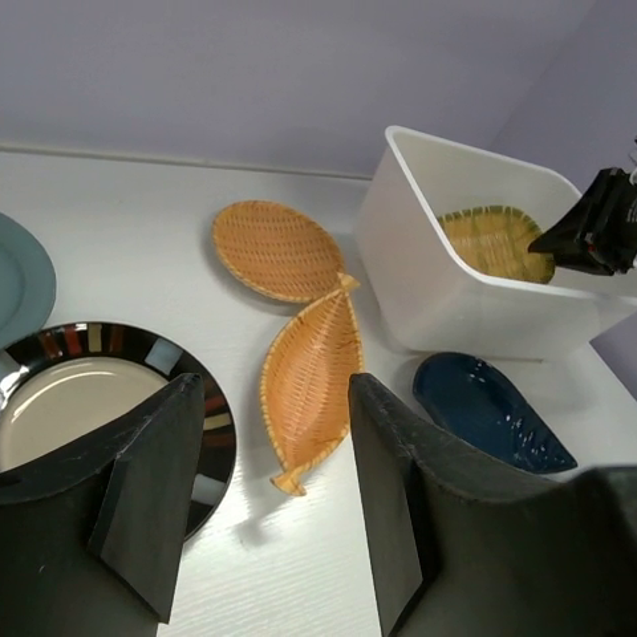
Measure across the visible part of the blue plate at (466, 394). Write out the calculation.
Physical size ~ 20.8 cm
Opposite edges: (420, 368), (575, 461)
Size in pixels = sqrt((575 - 420)**2 + (461 - 368)**2) = 181 px
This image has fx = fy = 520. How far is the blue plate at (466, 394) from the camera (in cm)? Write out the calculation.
Distance from the camera = focal length * physical size / size in pixels = 520 * 20.8 / 181 = 59.8 cm
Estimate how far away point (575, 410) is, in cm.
70.1
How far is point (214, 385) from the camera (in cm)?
48.0
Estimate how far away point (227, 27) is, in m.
0.62
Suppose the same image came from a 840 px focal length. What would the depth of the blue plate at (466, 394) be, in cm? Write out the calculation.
Distance from the camera = focal length * physical size / size in pixels = 840 * 20.8 / 181 = 96.5 cm
